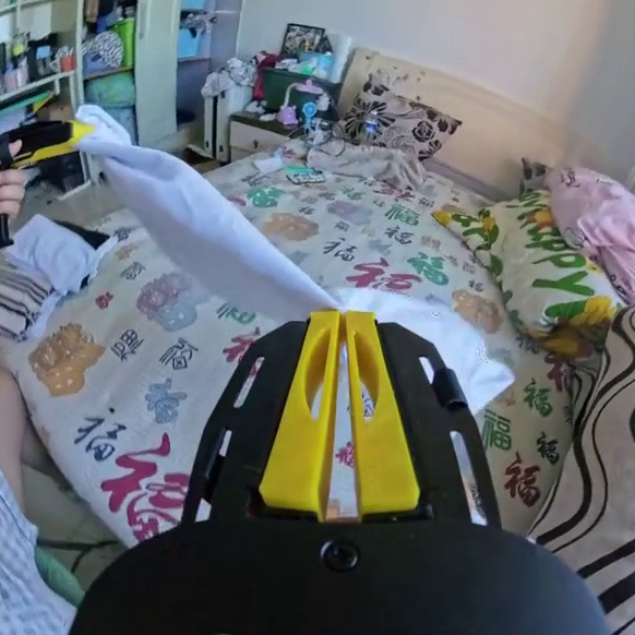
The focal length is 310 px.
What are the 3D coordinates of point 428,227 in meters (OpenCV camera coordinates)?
(0.492, -0.407, 1.281)

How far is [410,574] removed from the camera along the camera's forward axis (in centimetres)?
4.0

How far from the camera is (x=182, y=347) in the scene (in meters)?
0.687

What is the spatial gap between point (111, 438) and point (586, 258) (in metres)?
1.517

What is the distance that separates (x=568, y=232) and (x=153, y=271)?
142.1 centimetres

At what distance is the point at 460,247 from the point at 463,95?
4.097 feet

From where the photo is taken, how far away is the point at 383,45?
1.654 m

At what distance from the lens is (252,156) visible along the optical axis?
1.532 metres

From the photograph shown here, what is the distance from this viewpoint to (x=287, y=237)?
1.053 metres

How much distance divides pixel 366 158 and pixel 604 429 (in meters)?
1.638

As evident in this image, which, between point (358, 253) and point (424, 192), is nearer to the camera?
point (358, 253)

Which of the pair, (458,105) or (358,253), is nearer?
(358,253)

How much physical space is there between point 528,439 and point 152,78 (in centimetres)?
336.7

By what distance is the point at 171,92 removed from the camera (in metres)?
2.223

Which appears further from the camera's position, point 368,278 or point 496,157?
point 496,157

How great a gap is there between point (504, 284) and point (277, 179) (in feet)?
3.600

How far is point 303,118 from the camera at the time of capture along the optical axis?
1.869m

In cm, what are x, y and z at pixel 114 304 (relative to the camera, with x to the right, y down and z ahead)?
(-55.7, -3.4, 74.1)

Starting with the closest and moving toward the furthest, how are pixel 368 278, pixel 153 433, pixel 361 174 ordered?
pixel 153 433 < pixel 368 278 < pixel 361 174

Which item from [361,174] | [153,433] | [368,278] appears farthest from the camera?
[361,174]

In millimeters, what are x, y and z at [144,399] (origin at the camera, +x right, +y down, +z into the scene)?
(-375, 174, 593)

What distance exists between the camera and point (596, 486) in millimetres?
339

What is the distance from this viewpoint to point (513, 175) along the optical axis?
1649 mm
